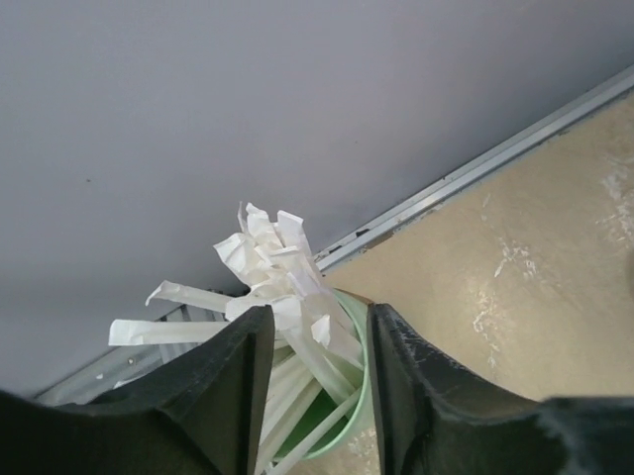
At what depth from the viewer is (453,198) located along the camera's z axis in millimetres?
396

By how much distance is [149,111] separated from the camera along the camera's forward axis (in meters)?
0.247

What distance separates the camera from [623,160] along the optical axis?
337 millimetres

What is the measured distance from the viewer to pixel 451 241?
0.385 metres

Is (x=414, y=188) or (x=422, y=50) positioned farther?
(x=414, y=188)

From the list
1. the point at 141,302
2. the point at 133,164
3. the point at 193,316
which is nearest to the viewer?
the point at 133,164

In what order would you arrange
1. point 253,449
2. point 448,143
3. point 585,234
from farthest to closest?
1. point 448,143
2. point 585,234
3. point 253,449

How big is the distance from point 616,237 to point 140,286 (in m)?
0.422

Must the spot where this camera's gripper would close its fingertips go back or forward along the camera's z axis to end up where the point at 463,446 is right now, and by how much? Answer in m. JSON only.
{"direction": "back", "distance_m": 0.102}

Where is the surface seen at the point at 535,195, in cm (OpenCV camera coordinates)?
(19.3, -3.7, 36.2)

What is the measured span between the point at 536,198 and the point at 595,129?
78mm

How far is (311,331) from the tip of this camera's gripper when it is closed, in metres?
0.045

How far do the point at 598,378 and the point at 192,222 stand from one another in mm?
343

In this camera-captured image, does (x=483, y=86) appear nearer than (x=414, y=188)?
Yes

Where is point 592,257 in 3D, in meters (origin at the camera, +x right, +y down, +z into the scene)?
(0.225, 0.017, 0.331)

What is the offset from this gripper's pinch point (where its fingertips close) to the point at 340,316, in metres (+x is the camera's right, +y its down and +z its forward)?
(0.010, 0.013, 0.066)

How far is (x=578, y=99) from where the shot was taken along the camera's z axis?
382 mm

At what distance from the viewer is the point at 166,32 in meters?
0.211

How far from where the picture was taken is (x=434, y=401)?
0.065 metres

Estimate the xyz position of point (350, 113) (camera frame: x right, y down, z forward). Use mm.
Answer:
(25, -91, 312)

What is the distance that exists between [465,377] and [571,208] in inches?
12.93

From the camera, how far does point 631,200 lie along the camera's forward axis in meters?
0.328

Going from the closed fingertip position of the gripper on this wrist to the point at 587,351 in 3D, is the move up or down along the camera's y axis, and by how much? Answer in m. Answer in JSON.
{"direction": "down", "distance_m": 0.063}

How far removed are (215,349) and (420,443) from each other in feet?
0.185

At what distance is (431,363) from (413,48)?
0.247 m

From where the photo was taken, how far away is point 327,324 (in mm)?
187

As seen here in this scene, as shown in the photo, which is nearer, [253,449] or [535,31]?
[253,449]
